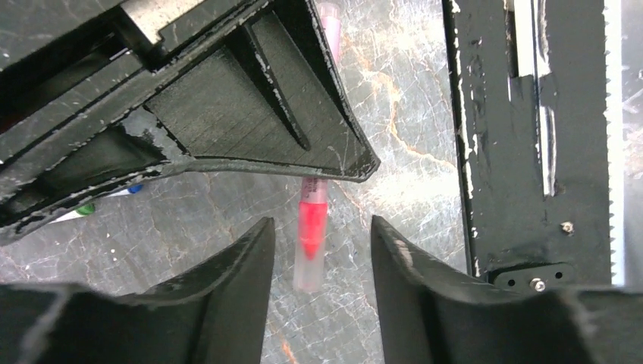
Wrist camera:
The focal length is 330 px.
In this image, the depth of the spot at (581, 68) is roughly 25.2 centimetres.
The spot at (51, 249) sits 26.7 centimetres from the camera.
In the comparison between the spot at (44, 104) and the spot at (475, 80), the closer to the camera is the spot at (44, 104).
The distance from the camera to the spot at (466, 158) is 26.3 centimetres.
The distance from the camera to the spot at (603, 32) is 24.8 centimetres.
